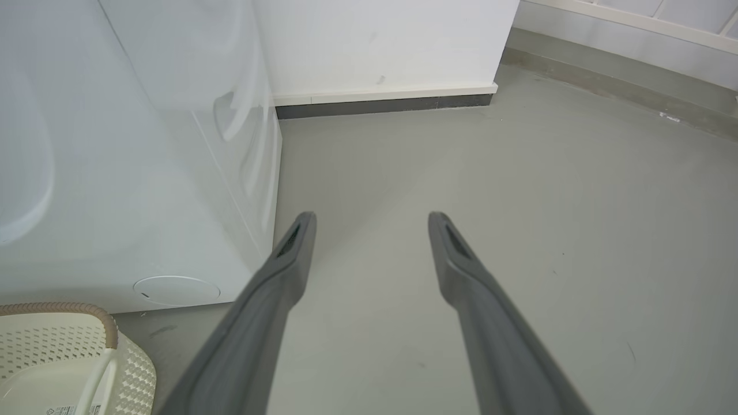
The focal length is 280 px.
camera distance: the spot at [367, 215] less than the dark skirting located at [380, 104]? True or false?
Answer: true
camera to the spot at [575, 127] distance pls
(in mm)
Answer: 862mm
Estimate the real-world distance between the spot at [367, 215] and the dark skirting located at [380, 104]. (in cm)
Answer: 42.1cm
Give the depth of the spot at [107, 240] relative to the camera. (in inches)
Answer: 12.3in
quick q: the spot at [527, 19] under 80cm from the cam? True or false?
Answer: false
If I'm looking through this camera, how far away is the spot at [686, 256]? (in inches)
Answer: 22.0in
